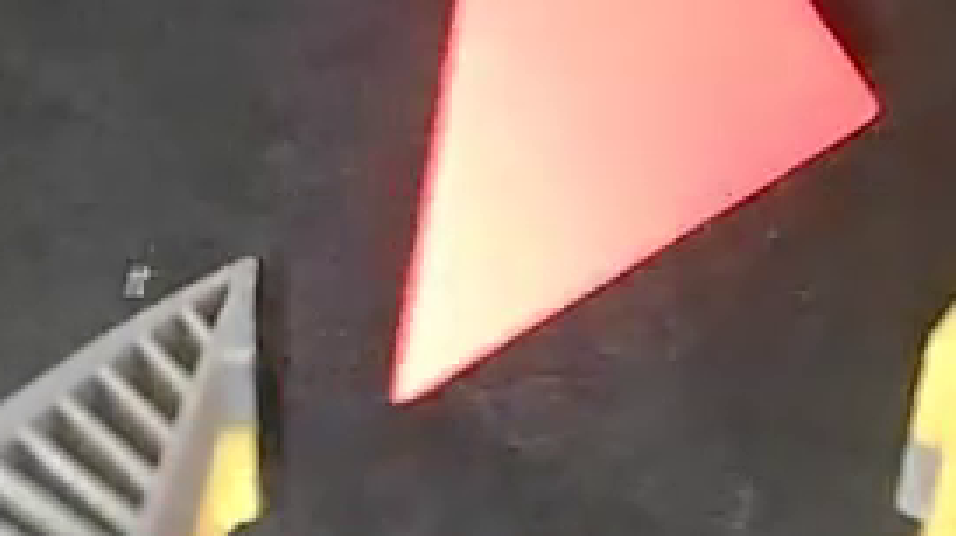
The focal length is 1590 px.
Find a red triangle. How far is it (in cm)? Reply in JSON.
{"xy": [642, 68], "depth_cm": 17.5}
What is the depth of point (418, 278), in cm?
18.7
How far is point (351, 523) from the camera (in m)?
0.202
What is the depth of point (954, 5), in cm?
17.1
